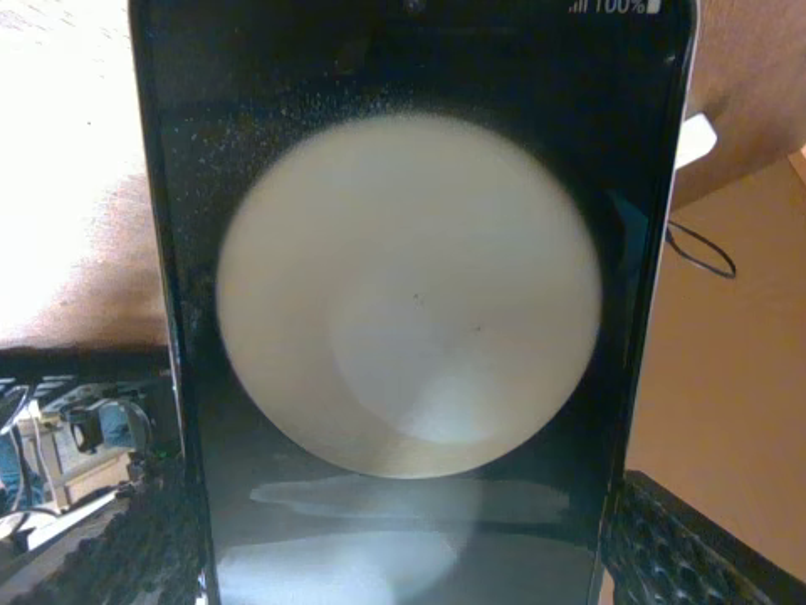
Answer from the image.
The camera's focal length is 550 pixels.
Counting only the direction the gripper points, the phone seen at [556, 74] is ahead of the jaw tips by 0.5 centimeters.
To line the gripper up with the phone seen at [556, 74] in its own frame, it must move 6.8 centimeters up.
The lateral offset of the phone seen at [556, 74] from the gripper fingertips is 1.9 centimeters right.
